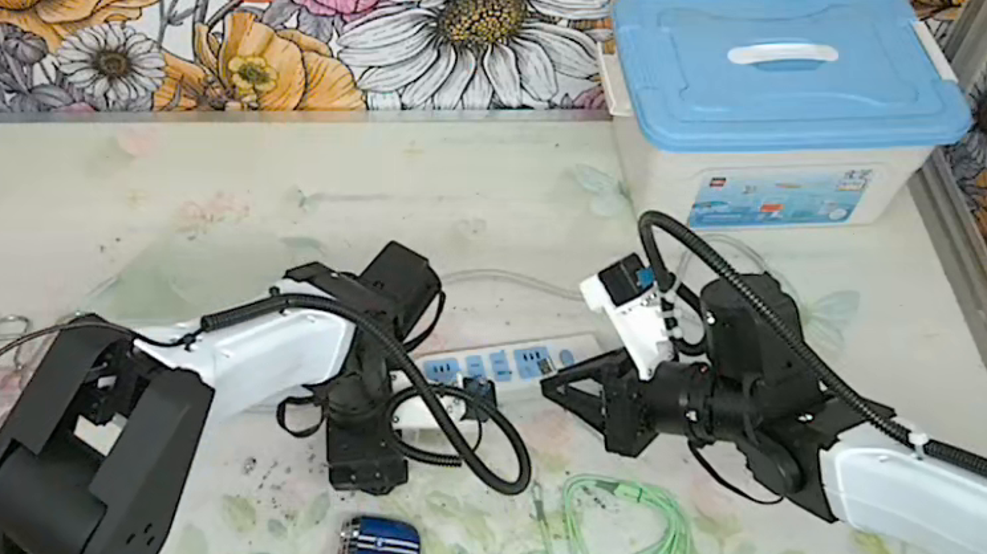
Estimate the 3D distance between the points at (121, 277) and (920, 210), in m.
0.90
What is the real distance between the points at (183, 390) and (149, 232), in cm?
63.5
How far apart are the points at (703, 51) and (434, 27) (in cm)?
31.1
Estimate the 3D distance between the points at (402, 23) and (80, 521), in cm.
78.3
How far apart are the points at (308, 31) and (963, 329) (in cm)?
78.7
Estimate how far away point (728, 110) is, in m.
1.01
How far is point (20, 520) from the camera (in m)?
0.53
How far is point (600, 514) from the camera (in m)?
0.92
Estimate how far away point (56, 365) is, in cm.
54.2
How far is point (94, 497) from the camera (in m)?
0.51
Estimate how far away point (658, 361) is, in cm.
79.6
